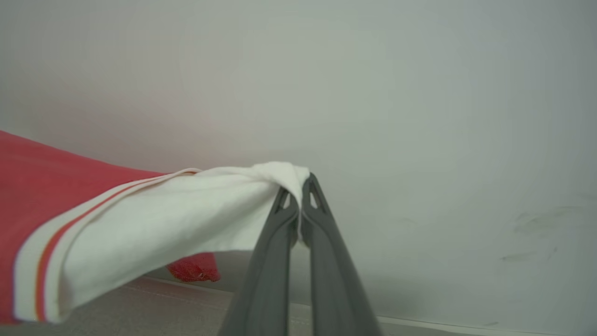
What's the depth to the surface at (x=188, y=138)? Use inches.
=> 11.0
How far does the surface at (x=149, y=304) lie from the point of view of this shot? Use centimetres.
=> 27.3
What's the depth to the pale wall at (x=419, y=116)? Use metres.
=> 0.247
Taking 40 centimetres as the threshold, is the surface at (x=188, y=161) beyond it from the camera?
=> No.
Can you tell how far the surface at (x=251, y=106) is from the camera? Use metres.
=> 0.252
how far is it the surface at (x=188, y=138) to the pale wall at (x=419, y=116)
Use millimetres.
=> 272
